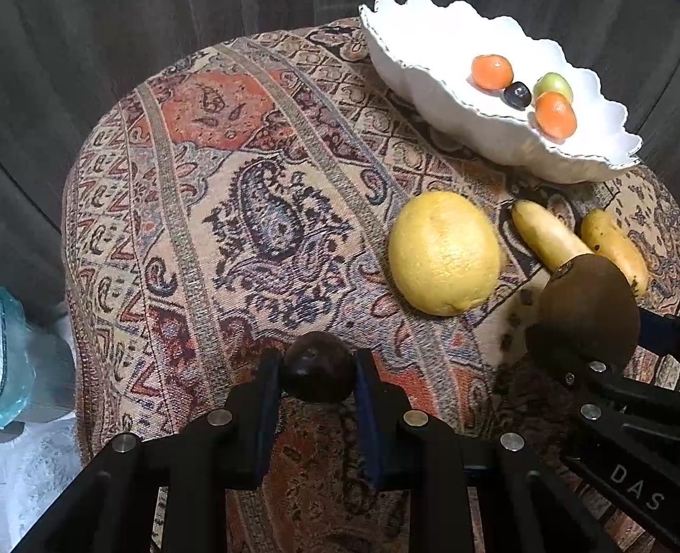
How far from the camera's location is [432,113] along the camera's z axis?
0.620 ft

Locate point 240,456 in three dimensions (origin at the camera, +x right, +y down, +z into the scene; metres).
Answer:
(-0.023, 0.042, 0.065)

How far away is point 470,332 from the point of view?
162mm

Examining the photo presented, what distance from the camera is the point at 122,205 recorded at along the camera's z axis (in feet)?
0.59

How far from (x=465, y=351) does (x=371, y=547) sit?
0.11 metres

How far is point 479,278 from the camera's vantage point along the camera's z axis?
0.13m

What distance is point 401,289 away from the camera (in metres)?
0.14

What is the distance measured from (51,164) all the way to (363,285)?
481mm

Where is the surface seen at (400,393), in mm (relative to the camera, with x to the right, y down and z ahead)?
(19, 35, 92)

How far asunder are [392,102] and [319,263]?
17.3 cm

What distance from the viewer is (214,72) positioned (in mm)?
255

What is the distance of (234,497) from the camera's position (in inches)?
4.52

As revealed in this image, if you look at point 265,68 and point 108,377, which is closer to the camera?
point 108,377

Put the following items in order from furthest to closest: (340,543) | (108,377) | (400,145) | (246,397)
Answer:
1. (400,145)
2. (108,377)
3. (340,543)
4. (246,397)

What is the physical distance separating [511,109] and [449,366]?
262 mm

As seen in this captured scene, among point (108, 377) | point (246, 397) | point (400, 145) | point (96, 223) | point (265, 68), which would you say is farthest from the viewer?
point (265, 68)

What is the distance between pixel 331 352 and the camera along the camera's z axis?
0.360 ft

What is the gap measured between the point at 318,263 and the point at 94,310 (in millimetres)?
138

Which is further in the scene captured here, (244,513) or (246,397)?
(244,513)

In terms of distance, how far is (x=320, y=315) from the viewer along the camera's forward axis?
0.16 m

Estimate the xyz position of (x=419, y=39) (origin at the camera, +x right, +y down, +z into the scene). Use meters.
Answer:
(0.090, -0.250, 0.268)

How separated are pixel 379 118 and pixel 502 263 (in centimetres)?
14.6
